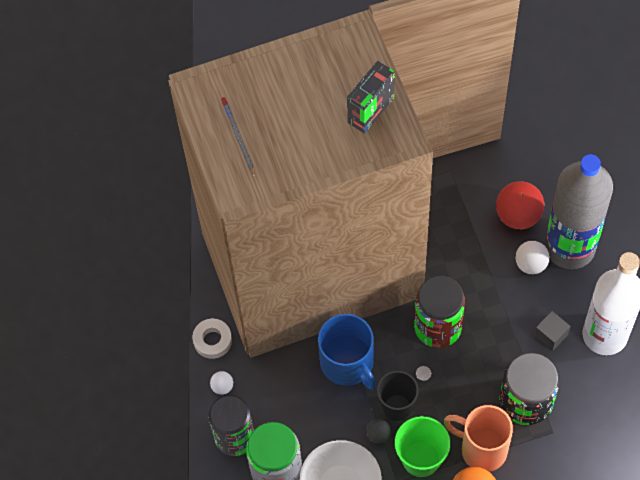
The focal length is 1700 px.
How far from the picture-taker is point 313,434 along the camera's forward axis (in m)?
2.79

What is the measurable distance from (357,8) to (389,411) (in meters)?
0.81

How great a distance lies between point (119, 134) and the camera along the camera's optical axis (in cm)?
389.6

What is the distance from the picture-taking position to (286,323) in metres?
2.77

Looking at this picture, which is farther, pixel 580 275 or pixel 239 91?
pixel 580 275

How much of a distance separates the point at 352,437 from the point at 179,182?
1.21 metres

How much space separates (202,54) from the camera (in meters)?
3.10

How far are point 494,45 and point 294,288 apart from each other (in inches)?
19.71

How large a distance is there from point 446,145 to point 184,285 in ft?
3.18

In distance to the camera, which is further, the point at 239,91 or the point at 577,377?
the point at 577,377

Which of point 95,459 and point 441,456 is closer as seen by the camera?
point 441,456

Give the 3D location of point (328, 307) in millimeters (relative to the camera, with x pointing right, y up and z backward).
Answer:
(14, -110, -2772)

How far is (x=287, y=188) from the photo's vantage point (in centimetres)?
238.1

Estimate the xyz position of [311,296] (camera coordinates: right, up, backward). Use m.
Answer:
(-0.014, -0.090, -2.705)

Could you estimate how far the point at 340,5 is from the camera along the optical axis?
3.13 metres

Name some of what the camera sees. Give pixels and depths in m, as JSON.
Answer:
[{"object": "cup", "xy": [422, 445], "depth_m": 2.768}]

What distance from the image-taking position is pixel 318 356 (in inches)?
112.03

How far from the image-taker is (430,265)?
9.534 ft
